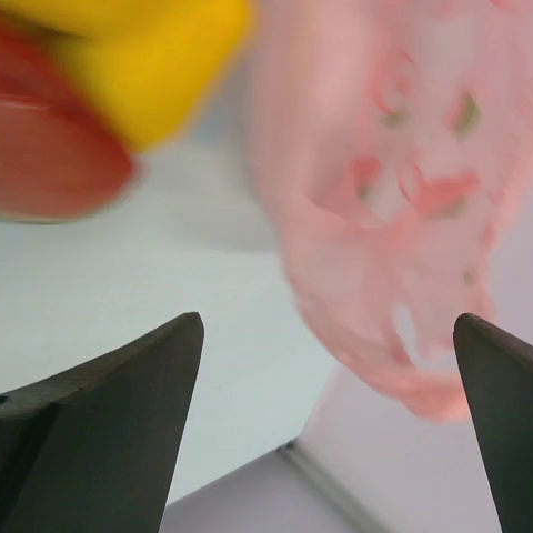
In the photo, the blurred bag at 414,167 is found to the right of the gripper.
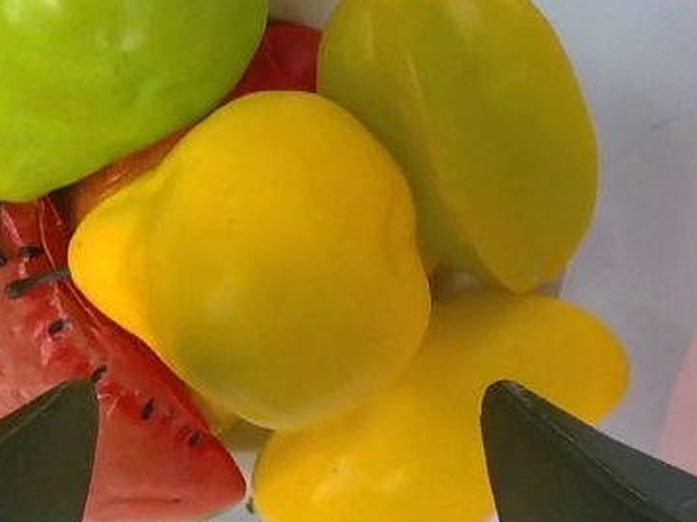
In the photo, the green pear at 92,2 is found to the left of the gripper.
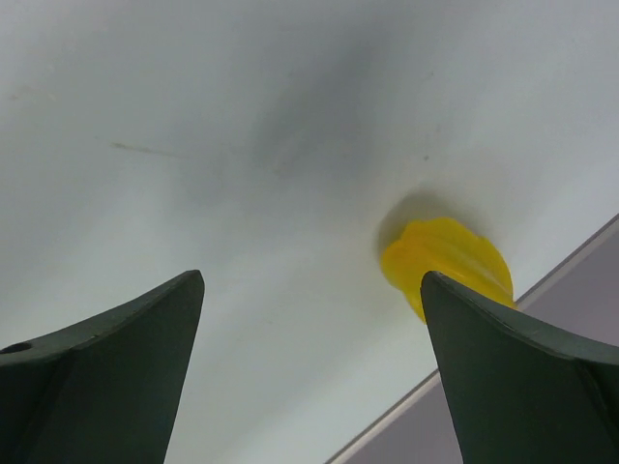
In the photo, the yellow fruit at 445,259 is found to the right of the gripper.
